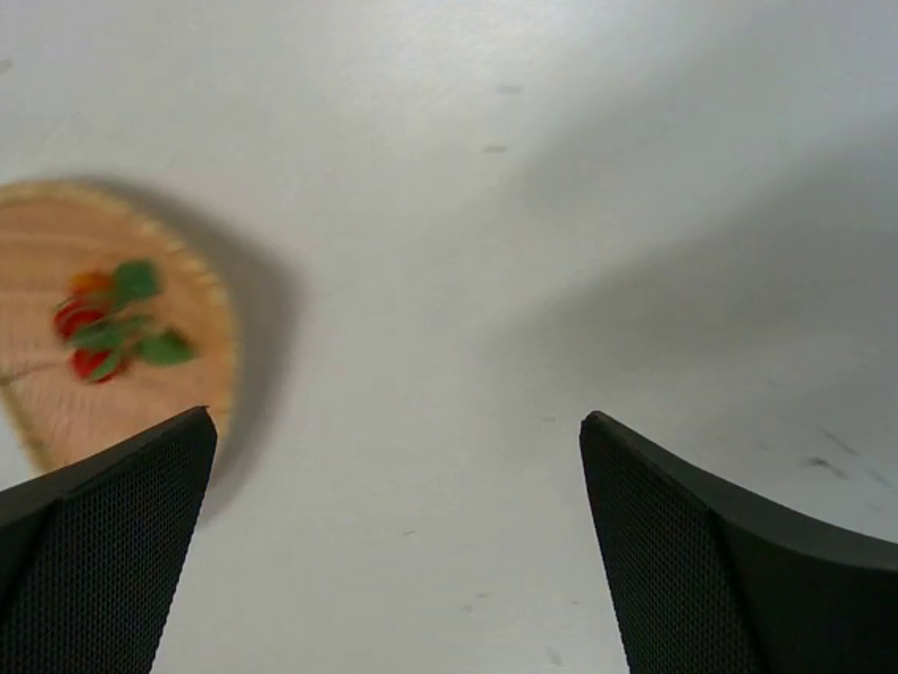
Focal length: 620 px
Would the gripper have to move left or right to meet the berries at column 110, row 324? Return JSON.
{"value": "left"}
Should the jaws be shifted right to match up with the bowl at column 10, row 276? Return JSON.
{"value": false}
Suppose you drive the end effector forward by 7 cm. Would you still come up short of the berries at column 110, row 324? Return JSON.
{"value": true}
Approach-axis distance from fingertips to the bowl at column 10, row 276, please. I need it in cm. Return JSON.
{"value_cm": 16.7}
